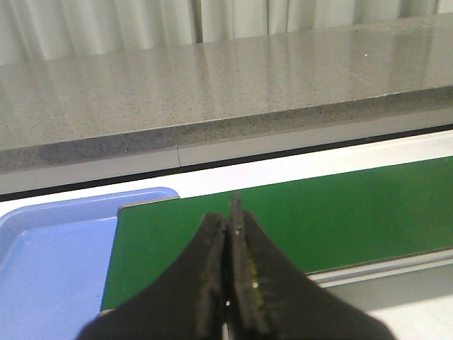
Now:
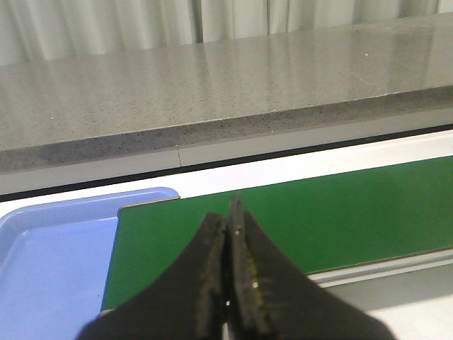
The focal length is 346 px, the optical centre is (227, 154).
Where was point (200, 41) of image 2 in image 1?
[200, 41]
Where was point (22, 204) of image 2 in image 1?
[21, 204]
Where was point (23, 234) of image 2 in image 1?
[22, 234]
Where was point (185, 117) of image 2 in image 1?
[184, 117]
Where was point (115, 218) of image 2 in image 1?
[115, 218]
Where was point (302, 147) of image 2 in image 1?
[302, 147]
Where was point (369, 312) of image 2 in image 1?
[370, 312]
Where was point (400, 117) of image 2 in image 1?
[400, 118]
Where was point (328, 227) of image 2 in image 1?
[328, 227]
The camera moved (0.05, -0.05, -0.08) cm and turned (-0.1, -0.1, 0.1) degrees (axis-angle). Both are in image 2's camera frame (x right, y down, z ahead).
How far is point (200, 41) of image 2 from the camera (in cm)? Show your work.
In image 1: (200, 41)
Lens distortion: small
Corrected for the turn = (200, 41) rotated by (0.1, 0.1, -0.1) degrees = (200, 40)
Parallax in y = 40 - 41 = -1 px, too small to triangulate
Estimated depth ≈ 117.8 cm
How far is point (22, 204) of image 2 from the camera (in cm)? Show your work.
In image 1: (21, 204)
Lens distortion: small
Corrected for the turn = (21, 204) rotated by (0.1, 0.1, -0.1) degrees = (22, 204)
Parallax in x = 22 - 22 = 0 px, too small to triangulate
Estimated depth ≈ 58.8 cm
